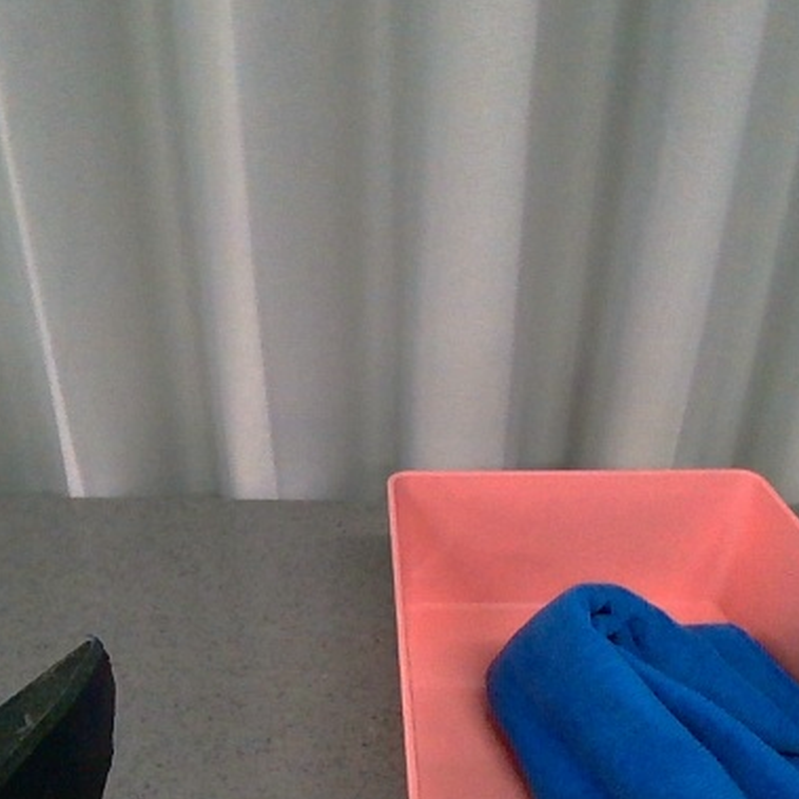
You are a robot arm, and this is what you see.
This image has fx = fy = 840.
[request] What's the fingertip-to-target distance if the target is the blue towel at pixel (665, 774)? Tell me briefly.
[reply] approx 29.9 cm
